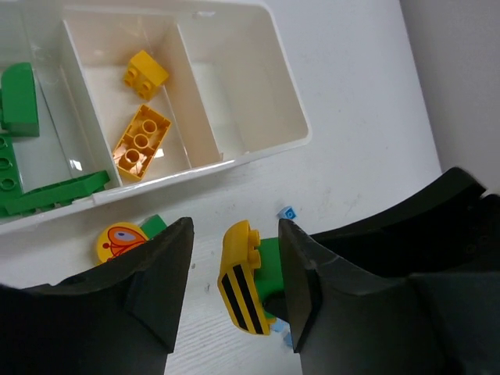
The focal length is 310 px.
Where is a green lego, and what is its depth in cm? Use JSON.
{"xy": [19, 112], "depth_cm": 21.5}
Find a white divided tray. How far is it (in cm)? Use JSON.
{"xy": [228, 98], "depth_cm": 35.5}
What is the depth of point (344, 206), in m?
0.441
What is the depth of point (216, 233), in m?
0.323
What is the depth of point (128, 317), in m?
0.069
